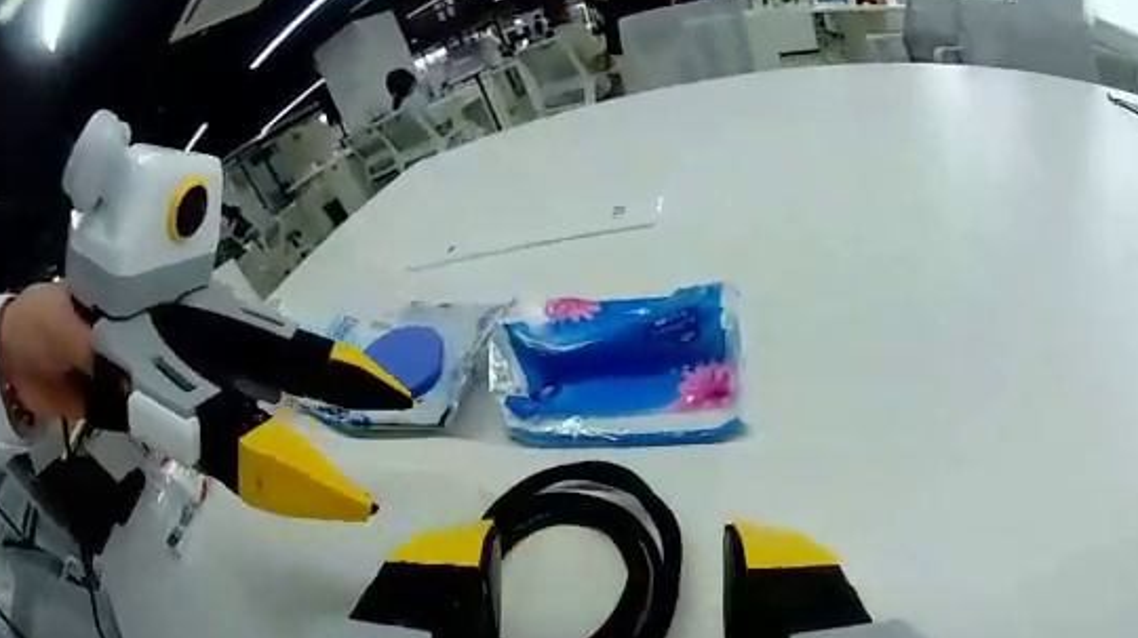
The scene depth at the blue tissue pack at <643, 371> is 9.3in.
The width across the blue tissue pack at <643, 371> works out to 5.3in.
